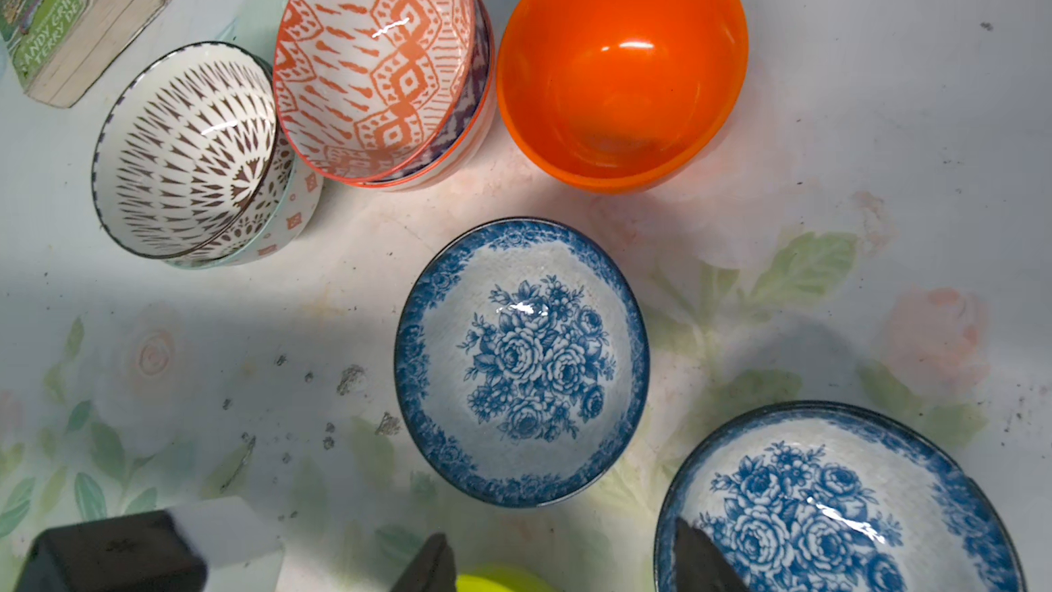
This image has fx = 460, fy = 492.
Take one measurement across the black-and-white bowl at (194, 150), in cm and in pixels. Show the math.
Real span ≈ 11.8 cm
Edges: (148, 66), (240, 263)
Span in the image = √((240 − 148)² + (263 − 66)²) = 217 px
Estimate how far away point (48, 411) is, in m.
0.334
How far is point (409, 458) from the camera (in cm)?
26.4
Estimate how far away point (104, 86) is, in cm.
36.3
